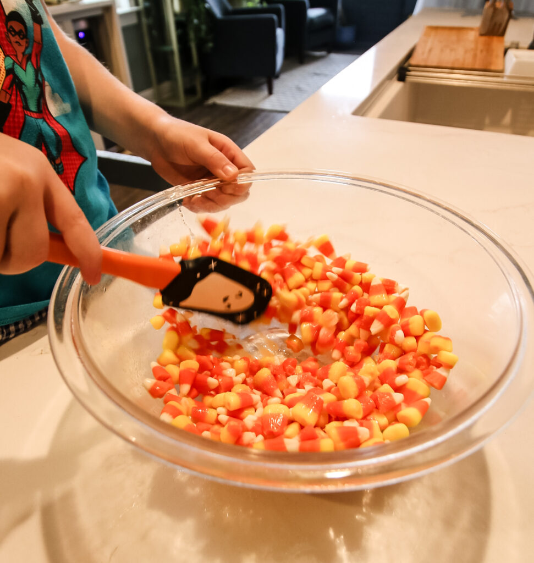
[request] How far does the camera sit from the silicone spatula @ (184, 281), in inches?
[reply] 15.8 in
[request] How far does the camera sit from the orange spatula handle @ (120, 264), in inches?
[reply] 14.9 in
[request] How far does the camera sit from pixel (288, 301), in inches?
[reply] 17.0 in
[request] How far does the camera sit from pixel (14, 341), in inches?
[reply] 16.8 in
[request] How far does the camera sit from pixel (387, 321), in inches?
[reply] 16.0 in
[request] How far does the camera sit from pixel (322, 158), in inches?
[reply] 23.5 in
